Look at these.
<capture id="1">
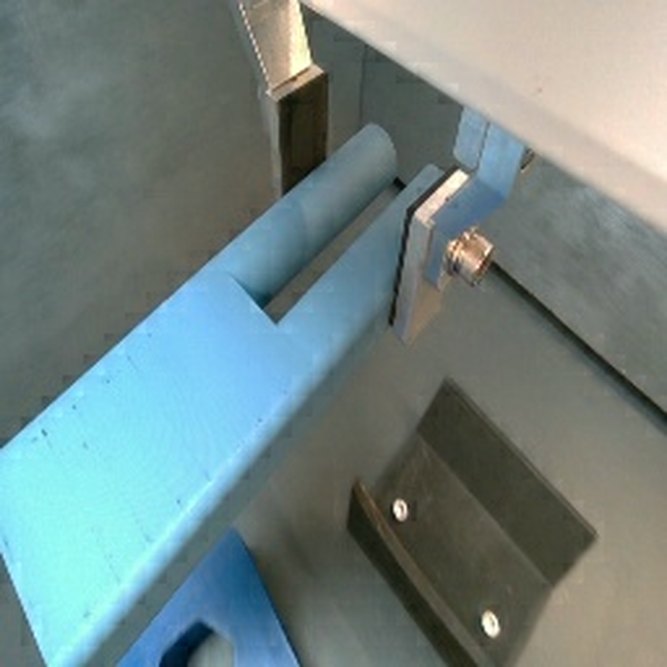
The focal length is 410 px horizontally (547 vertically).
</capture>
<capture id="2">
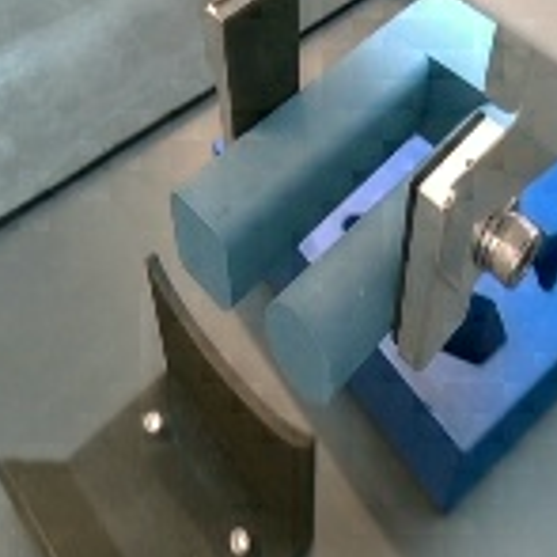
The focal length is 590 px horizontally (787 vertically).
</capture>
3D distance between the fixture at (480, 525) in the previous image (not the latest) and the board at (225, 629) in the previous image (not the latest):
177 millimetres
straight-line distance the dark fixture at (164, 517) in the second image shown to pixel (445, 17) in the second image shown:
227 millimetres
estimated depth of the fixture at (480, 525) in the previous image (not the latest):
285 millimetres
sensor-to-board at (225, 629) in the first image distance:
222 millimetres
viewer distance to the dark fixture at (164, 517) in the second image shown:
305 millimetres
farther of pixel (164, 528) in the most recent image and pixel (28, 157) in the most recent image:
pixel (28, 157) in the most recent image
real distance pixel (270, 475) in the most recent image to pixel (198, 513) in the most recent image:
45 millimetres
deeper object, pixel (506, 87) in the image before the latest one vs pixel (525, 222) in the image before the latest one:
pixel (525, 222) in the image before the latest one
